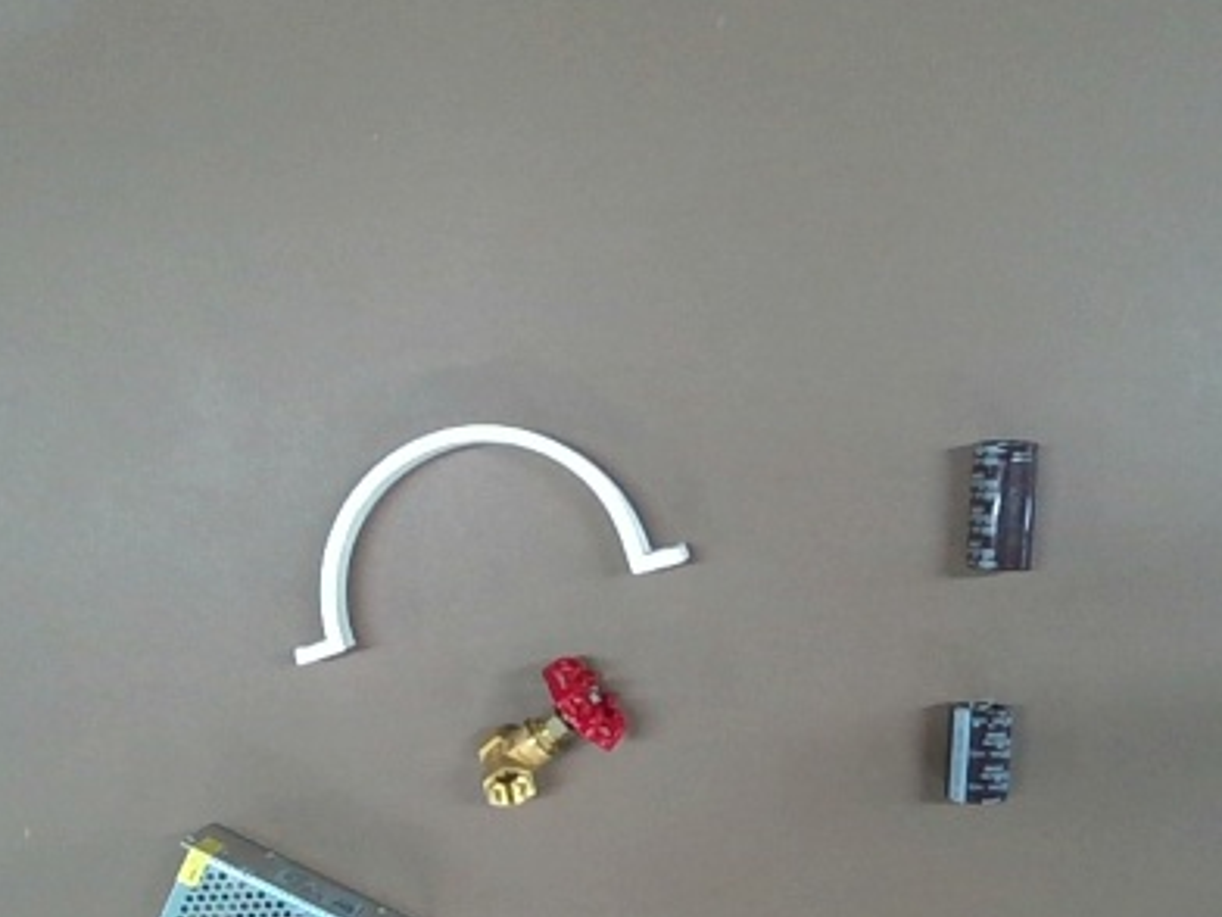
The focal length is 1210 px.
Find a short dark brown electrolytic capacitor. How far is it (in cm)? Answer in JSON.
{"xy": [1002, 463], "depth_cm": 56.5}
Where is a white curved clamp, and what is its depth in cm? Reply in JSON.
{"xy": [419, 453], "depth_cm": 59.3}
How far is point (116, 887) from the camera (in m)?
0.64
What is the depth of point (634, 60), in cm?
58.2
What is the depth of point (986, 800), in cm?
61.2
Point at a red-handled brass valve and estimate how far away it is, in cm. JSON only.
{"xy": [522, 750], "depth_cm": 59.2}
